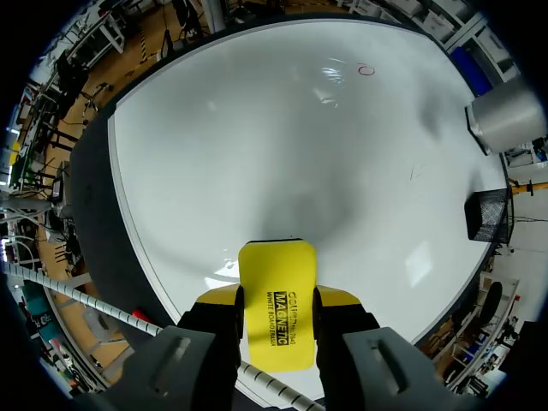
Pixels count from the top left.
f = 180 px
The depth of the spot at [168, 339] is 4.2 centimetres.
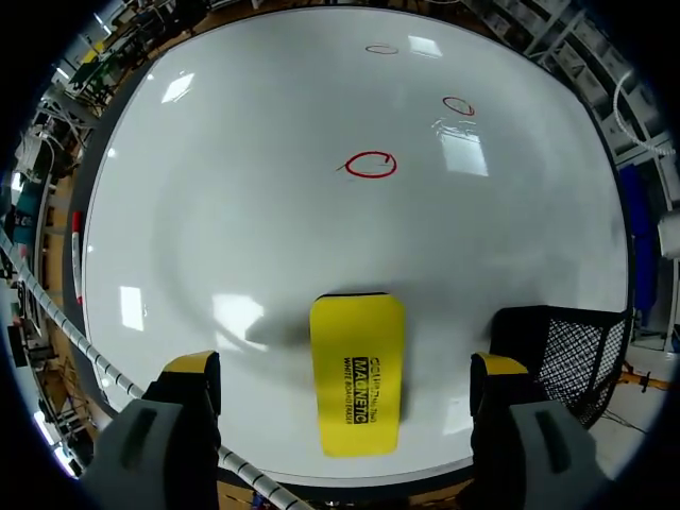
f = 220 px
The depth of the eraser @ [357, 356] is 10.9 centimetres.
